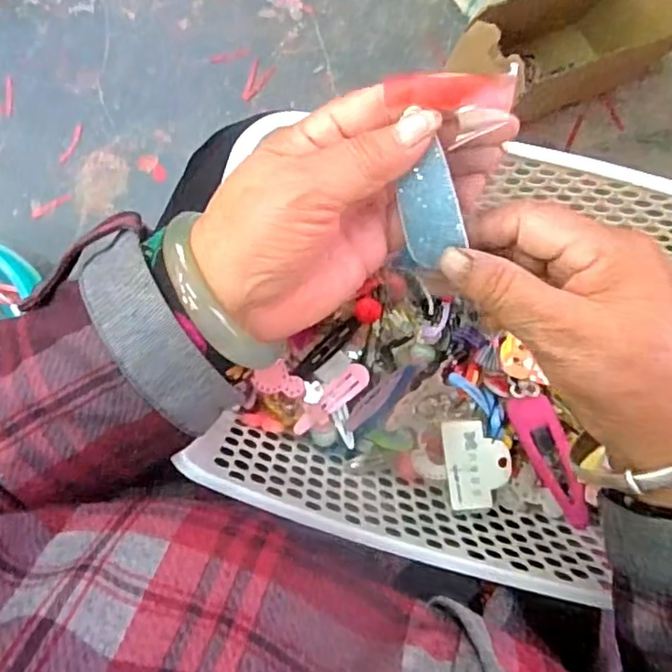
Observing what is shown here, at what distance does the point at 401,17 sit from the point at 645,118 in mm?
366

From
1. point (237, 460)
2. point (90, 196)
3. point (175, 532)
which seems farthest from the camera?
point (90, 196)

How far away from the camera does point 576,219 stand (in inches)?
9.82

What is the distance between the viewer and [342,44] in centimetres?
82.3

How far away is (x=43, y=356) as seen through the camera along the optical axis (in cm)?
23.4

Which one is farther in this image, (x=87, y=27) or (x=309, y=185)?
(x=87, y=27)

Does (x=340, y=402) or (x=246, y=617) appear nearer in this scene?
(x=246, y=617)

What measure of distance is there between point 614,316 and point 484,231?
60 millimetres

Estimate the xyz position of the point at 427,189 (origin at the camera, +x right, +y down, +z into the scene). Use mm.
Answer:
(36, -61, 248)

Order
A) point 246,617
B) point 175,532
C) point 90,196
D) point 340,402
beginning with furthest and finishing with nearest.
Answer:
point 90,196
point 340,402
point 175,532
point 246,617

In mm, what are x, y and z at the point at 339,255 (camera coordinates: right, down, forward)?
(0, -36, 261)

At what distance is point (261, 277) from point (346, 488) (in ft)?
0.539

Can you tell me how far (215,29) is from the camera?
80.0cm

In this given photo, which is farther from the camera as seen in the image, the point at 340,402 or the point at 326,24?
the point at 326,24

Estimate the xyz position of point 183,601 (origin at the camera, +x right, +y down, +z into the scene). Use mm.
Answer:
(-51, 85, 207)

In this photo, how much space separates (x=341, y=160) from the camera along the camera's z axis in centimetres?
22.2

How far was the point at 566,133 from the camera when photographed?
2.775 feet

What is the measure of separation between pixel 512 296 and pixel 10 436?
206 millimetres

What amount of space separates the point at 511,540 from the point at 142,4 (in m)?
0.821

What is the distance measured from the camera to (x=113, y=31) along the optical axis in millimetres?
789

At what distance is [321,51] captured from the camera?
0.821 metres

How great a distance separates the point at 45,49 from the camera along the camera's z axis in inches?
30.55

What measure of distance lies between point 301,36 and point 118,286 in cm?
71.3
